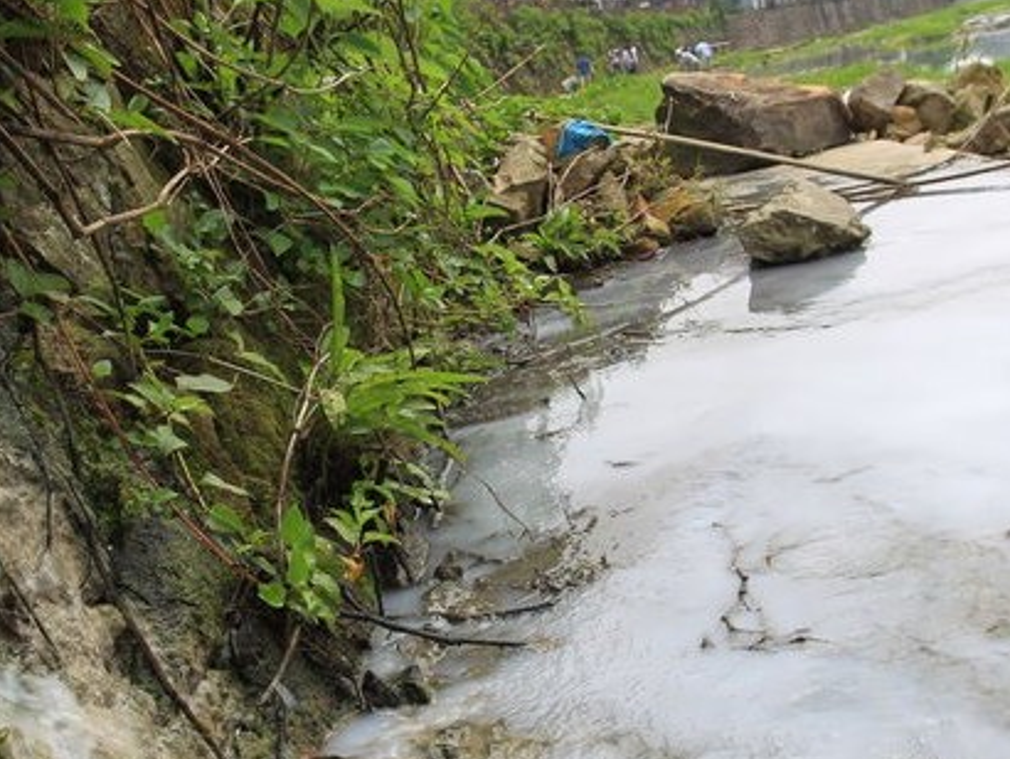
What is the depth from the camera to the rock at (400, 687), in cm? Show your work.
Edges: (359, 690), (428, 687)
Physical size across the line of sight ≈ 14.2 cm
Apparent size = √((428 − 359)² + (690 − 687)²) = 69 px
Focal length ≈ 1160 px
Distance from the camera = focal length × physical size / apparent size = 1160 × 14.2 / 69 = 238.7 cm
